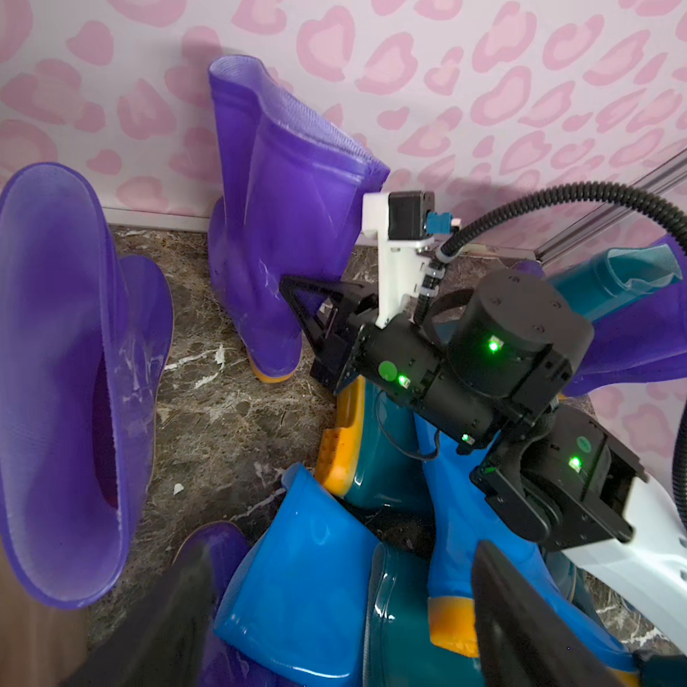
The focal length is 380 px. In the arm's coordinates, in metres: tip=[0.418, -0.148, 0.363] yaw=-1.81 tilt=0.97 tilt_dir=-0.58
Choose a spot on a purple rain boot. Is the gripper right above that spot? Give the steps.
Purple rain boot: at (301, 175)
Where the gripper would land: (185, 537)
Gap right in the picture ≈ 0.020 m
Gap up in the picture ≈ 0.226 m
Picture right, in the arm's axes = (cos(yaw), sin(yaw)) = (cos(-1.81), sin(-1.81)) = (-0.237, -0.972)
Picture up, in the arm's axes = (-sin(yaw), cos(yaw)) = (0.972, -0.237)
Move = gap right × picture right + gap up × picture up = 0.020 × (-0.237, -0.972) + 0.226 × (0.972, -0.237) = (0.215, -0.073) m
Target = tip + move = (0.418, -0.148) + (0.215, -0.073) = (0.633, -0.221) m
Length of the move = √(0.215² + (-0.073)²) = 0.227 m
Lined up (within 0.02 m)? 0.227 ≥ 0.02, so no
